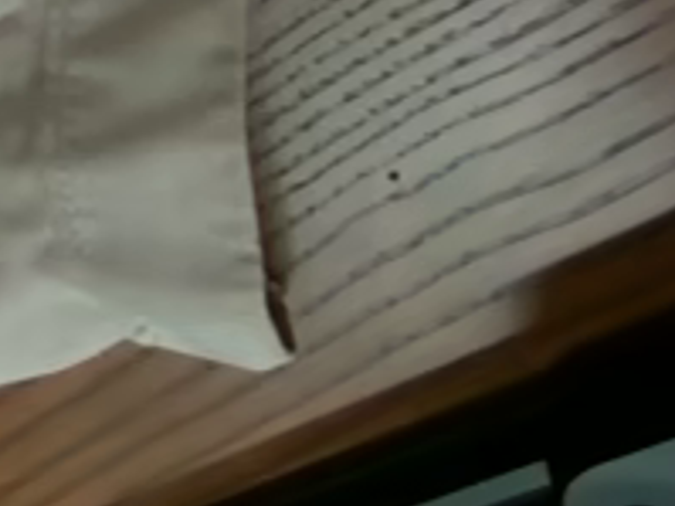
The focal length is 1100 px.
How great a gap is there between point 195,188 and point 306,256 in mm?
26

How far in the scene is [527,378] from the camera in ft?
0.66

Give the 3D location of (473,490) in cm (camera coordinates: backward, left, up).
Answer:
(-21.0, -2.2, -4.2)

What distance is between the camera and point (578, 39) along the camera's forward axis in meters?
0.18

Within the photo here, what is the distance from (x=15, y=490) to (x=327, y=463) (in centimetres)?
6.8

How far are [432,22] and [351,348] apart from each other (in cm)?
6.6

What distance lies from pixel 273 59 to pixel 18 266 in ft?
0.19

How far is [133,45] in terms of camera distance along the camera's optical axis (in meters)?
0.17

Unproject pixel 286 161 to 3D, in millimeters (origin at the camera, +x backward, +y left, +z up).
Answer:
(-191, 9, 15)

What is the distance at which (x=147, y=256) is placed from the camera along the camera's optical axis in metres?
0.19

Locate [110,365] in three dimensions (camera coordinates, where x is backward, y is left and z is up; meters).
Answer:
(-0.215, 0.045, -0.022)

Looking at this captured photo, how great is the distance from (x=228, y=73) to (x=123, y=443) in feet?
0.29

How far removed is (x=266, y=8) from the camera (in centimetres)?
17.3

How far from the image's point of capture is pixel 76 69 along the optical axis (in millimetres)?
175

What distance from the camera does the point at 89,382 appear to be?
21.8cm

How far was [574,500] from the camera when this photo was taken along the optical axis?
0.694 feet

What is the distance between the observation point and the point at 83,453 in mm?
230
